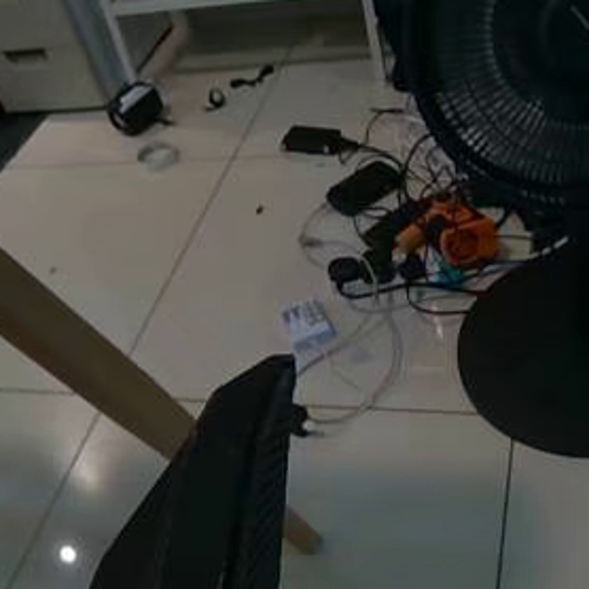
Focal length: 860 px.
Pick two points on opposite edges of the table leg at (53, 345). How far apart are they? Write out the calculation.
Physical span: about 4.3 cm
Edge pixels: (38, 363), (78, 316)
Span in pixels = sqrt((78 - 38)^2 + (363 - 316)^2) = 62 px
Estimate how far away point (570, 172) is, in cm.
77.8
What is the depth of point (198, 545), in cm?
7.5
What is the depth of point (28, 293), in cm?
58.6
